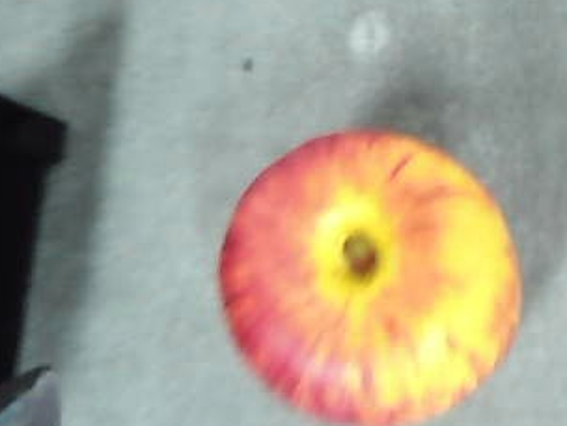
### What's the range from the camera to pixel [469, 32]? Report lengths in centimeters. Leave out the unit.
24.5

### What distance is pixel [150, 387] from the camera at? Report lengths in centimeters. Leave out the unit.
26.1

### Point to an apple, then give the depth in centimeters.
[372, 279], 17.7 cm

